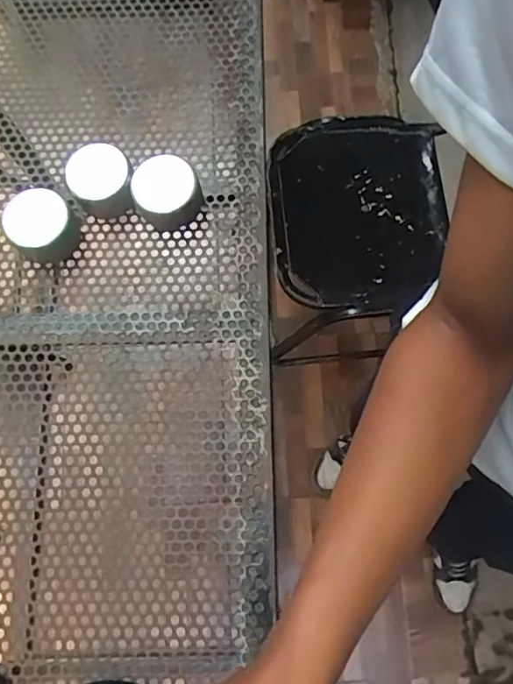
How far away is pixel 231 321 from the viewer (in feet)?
2.200

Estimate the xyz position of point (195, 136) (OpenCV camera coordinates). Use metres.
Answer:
(-0.082, -0.277, 0.745)

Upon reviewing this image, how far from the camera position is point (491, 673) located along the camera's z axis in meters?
1.235

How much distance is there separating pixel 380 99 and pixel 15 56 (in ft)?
4.247

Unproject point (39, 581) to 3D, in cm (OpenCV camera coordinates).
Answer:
(-23.8, 26.2, 61.6)

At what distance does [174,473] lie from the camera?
24.89 inches

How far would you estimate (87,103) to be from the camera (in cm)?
74.4

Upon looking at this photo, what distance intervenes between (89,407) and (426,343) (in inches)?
17.10

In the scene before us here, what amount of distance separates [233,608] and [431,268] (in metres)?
0.654

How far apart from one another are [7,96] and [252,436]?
559mm

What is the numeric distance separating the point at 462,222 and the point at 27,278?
1.808ft

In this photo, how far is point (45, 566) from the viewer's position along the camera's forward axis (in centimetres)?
62.1

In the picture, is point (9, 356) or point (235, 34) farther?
point (235, 34)

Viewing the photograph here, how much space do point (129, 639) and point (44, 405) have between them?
0.273m

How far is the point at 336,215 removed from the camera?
1002mm

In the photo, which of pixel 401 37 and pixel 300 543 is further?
pixel 401 37

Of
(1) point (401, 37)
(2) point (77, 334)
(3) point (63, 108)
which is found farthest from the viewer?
(1) point (401, 37)

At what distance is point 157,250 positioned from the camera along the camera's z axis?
0.693 metres

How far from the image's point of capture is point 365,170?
3.387ft

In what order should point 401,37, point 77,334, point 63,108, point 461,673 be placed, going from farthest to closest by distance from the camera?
point 401,37, point 461,673, point 63,108, point 77,334

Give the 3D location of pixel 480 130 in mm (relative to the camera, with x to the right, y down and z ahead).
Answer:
(104, -99, 257)

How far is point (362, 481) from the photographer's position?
32.4 centimetres

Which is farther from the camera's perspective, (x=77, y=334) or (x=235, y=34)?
(x=235, y=34)
